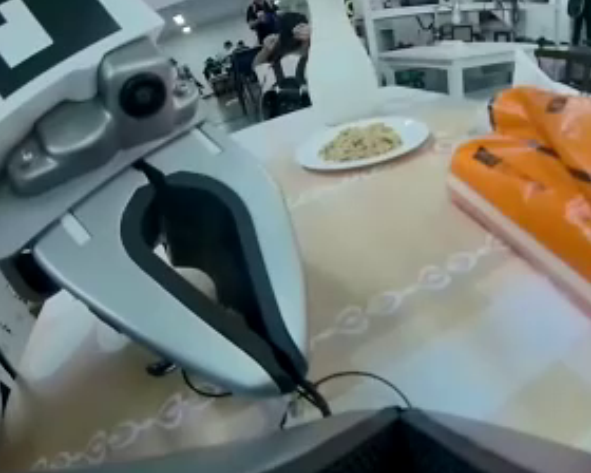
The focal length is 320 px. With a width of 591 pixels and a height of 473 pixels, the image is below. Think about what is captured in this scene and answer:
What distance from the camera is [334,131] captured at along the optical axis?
1.317ft

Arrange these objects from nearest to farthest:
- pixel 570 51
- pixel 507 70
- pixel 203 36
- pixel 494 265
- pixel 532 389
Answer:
pixel 532 389 → pixel 494 265 → pixel 570 51 → pixel 507 70 → pixel 203 36

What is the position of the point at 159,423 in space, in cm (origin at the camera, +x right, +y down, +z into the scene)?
(-7.3, 9.0, 15.0)

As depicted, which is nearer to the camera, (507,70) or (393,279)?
(393,279)

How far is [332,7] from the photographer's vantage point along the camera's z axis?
1.289 ft

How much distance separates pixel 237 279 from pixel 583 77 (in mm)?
3025

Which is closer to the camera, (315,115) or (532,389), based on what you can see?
(532,389)

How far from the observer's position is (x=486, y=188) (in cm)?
16.1

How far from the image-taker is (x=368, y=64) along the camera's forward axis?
42.8 centimetres

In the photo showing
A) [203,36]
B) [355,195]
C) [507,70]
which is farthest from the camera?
[203,36]

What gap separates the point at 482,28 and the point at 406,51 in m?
1.116

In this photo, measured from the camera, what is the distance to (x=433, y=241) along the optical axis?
0.185m

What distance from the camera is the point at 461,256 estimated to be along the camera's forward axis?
16.5 centimetres

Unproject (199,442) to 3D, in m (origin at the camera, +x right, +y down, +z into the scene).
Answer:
(-0.049, 0.090, 0.134)

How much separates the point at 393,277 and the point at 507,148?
0.106 meters

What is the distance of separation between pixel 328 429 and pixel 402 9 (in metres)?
2.423

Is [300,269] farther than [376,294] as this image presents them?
No

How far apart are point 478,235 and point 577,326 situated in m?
0.086

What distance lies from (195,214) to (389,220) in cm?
13.4

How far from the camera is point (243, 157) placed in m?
0.148

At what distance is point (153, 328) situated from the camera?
10.8 cm

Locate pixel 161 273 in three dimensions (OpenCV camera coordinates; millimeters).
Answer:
(-48, 13, 117)

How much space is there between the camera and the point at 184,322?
0.365ft
